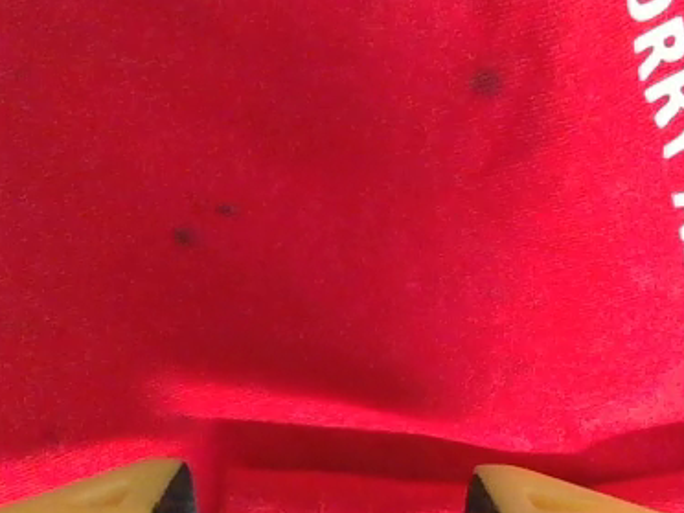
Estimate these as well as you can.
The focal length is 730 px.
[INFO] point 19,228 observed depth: 3 in.
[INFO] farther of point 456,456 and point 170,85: Point 456,456.
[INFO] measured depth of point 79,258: 3 in.
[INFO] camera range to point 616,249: 4 in.
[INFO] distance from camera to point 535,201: 4 in.
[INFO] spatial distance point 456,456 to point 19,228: 3 in.
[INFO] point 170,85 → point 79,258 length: 1 in.
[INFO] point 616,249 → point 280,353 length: 2 in.
